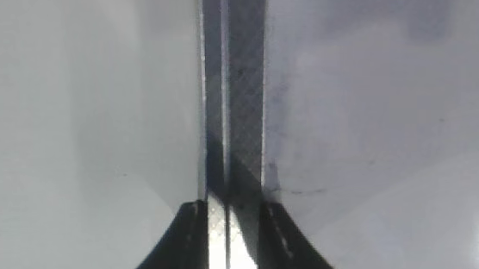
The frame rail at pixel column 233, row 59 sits 2.0 in from the gripper's fingertips.
